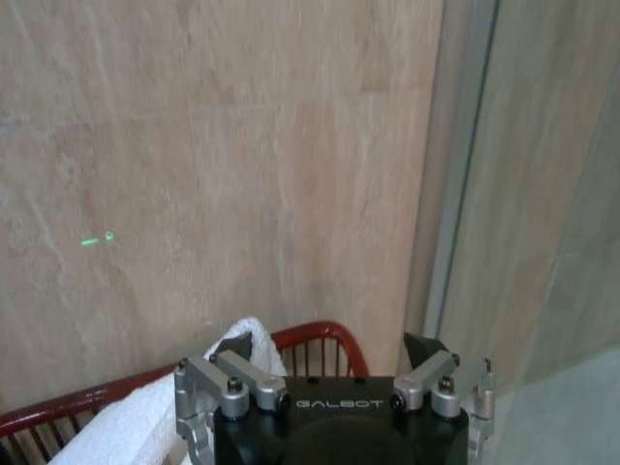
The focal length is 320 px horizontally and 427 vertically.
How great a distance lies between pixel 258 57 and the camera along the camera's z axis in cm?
28.9

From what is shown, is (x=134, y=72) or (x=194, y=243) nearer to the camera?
(x=134, y=72)

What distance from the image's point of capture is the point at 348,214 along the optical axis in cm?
37.6

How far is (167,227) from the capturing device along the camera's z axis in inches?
12.40

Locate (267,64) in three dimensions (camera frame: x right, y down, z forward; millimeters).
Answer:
(-44, -121, 293)

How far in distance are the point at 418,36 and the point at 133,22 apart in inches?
10.50

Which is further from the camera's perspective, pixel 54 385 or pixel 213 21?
pixel 54 385

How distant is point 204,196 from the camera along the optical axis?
0.316 metres

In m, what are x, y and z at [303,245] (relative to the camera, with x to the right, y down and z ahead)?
(-0.013, 0.007, 0.372)

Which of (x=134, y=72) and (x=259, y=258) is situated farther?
(x=259, y=258)

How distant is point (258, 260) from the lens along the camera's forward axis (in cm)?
35.9

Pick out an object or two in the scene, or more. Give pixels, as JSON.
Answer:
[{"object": "towel", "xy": [127, 426]}]

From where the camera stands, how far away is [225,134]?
303 millimetres

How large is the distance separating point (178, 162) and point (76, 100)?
0.085 meters

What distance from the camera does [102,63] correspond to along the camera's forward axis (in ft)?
0.832

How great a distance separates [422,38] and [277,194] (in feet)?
0.646

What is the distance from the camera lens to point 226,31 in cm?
27.4

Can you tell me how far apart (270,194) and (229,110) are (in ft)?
0.252
